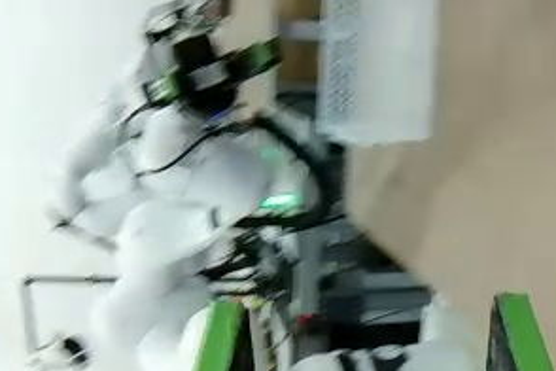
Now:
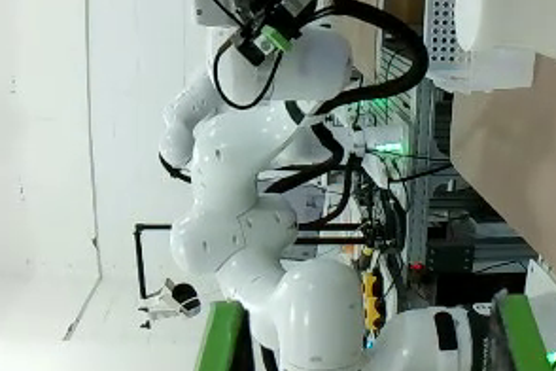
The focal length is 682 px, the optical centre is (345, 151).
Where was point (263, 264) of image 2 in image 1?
[168, 312]
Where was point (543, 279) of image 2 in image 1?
[440, 322]
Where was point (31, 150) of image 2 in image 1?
out of view
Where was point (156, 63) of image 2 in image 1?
[39, 114]
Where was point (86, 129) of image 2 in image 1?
out of view
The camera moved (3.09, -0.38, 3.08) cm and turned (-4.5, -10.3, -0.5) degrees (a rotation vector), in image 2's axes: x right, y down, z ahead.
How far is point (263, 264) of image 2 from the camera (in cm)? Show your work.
Match in image 1: (168, 312)
Lens distortion: too large to triangulate
Depth by eye ≈ 91.4 cm
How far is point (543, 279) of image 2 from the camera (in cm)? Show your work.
Match in image 1: (440, 322)
Lens distortion: too large to triangulate
Depth by eye ≈ 96.9 cm
